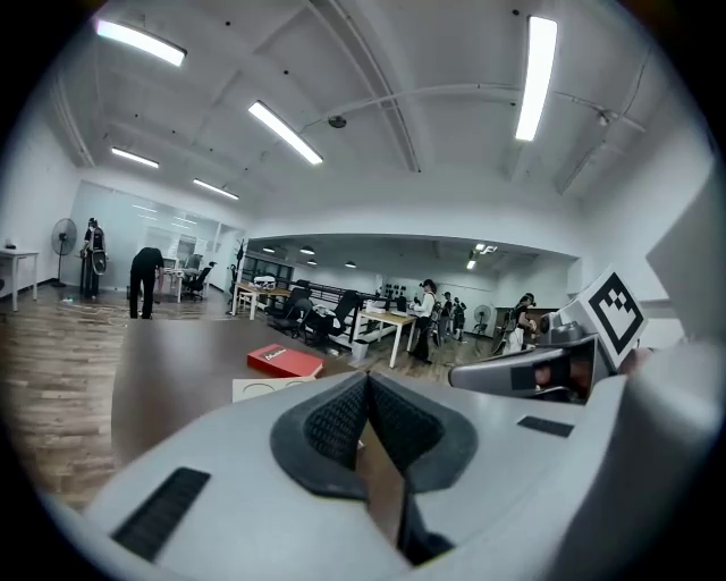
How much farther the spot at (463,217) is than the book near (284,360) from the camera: 160 centimetres.
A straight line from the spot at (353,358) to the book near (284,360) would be 215 centimetres long.
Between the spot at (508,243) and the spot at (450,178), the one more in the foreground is the spot at (508,243).
